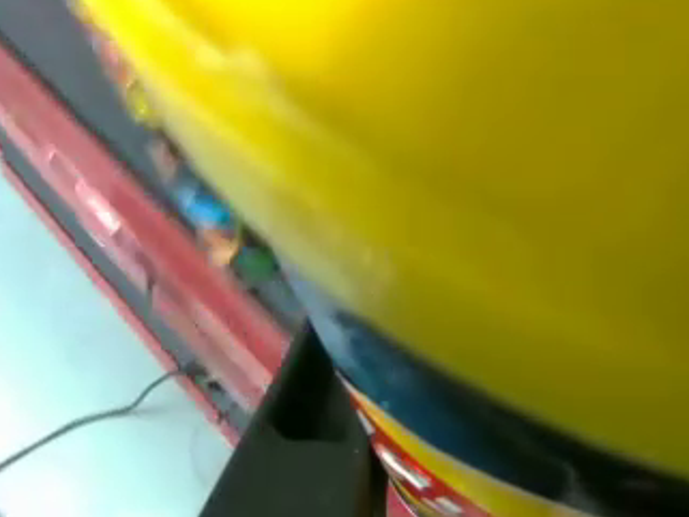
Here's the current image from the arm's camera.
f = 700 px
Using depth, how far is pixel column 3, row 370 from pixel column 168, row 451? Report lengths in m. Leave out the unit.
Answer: 0.34
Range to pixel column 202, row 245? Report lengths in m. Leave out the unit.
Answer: 0.42
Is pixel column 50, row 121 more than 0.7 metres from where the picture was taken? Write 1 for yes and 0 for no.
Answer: 0
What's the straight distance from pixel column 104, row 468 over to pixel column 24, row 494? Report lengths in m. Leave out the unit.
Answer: 0.14
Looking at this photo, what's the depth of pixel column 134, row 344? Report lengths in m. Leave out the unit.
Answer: 1.36
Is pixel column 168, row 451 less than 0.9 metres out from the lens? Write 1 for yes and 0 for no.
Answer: 0
